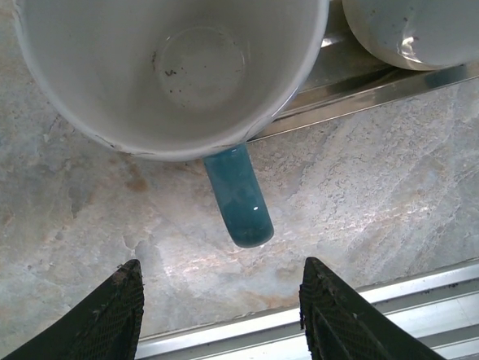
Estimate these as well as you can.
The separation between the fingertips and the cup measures five inches.
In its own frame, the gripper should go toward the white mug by three inches to the right and three inches up.
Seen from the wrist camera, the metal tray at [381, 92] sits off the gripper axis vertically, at one inch up.
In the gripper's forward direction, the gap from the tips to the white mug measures three inches.
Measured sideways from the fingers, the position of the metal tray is three inches to the right.
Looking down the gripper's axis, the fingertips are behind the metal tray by four inches.
